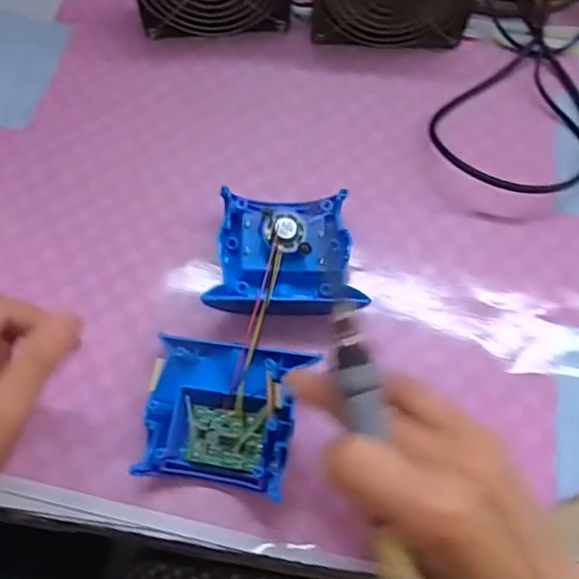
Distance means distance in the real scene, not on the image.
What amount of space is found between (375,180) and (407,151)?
0.116 feet

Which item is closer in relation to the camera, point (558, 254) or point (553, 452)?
point (553, 452)

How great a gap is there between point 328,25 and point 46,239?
26.8 cm

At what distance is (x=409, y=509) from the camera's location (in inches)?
9.18

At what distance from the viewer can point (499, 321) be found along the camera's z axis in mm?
378

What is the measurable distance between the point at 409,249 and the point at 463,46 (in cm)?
19.0

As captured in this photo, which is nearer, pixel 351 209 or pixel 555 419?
pixel 555 419

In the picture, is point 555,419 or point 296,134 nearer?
point 555,419

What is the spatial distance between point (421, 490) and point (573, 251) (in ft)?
0.779

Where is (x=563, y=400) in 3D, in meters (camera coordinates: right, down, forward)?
(0.160, 0.064, 0.358)

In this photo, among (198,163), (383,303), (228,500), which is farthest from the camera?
(198,163)

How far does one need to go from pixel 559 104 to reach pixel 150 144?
0.306 meters

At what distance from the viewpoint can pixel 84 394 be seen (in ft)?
1.173

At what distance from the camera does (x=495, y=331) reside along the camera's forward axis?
37.5 cm

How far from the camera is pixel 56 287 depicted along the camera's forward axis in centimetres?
37.8

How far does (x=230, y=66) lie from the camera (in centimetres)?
45.8

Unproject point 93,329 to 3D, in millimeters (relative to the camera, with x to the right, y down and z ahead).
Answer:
(-124, 25, 370)

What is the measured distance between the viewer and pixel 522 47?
0.455m

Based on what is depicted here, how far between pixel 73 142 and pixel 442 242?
0.274 meters

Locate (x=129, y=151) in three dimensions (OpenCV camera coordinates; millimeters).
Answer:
(-119, -103, 425)

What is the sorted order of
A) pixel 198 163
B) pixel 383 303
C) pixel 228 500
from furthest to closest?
pixel 198 163
pixel 383 303
pixel 228 500

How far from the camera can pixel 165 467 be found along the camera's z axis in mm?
324

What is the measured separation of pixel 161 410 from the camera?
0.327 meters
